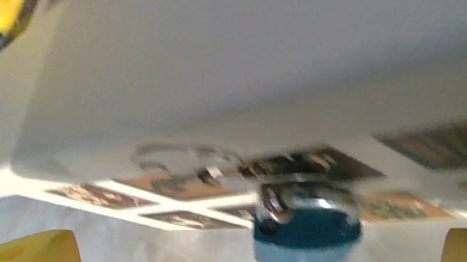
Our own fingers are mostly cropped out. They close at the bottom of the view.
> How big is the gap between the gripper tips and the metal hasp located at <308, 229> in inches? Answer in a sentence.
The Euclidean distance from the gripper fingertips to the metal hasp located at <308, 229> is 0.4 in.
